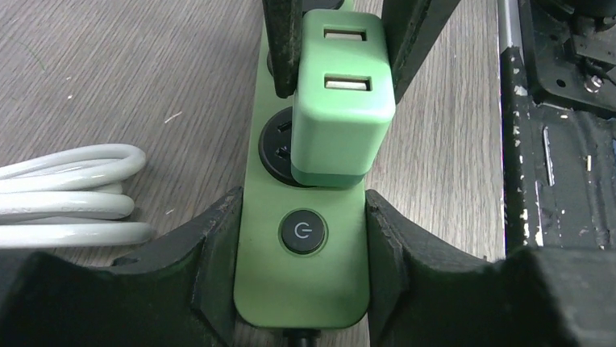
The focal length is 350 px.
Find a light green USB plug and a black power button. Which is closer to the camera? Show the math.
Light green USB plug: at (341, 97), depth ≈ 9.1 cm
Black power button: at (303, 232), depth ≈ 12.1 cm
Comparison: 9.1 < 12.1
Closer: light green USB plug
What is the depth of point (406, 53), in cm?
9.3
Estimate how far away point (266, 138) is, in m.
0.137
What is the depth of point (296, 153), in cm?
11.0
